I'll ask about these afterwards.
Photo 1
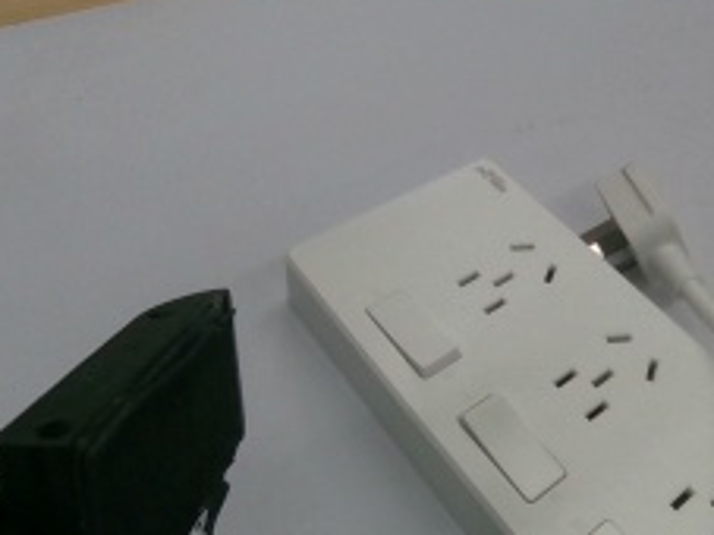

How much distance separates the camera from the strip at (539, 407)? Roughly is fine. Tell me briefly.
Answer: Somewhere near 7 in.
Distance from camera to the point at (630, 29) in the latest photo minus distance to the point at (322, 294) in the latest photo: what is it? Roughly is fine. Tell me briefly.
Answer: I'd say 6 in.
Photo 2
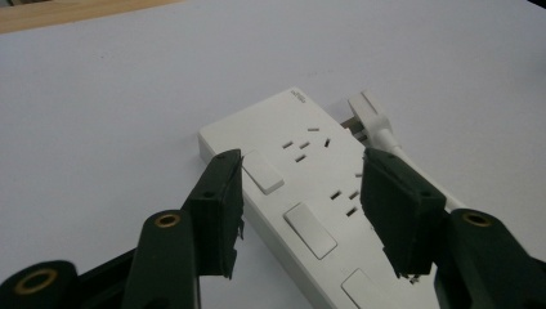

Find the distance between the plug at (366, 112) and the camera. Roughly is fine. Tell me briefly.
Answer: Approximately 8 in.
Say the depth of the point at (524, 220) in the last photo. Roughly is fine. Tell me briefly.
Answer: About 7 in from the camera.
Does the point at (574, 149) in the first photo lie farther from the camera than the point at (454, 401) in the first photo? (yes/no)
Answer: yes
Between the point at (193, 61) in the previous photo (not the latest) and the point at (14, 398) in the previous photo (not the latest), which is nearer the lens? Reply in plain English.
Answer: The point at (14, 398) in the previous photo (not the latest), I think.
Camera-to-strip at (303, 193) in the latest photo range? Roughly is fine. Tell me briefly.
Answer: Around 6 in.
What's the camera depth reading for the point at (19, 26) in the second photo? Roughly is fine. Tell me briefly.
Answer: About 11 in from the camera.
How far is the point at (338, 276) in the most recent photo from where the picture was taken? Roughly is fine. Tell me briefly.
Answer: The depth is 5 in.
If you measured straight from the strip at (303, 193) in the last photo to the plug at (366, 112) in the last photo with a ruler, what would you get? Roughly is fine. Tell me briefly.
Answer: I get 3 in.
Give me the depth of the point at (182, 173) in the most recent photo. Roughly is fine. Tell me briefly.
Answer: 7 in from the camera.
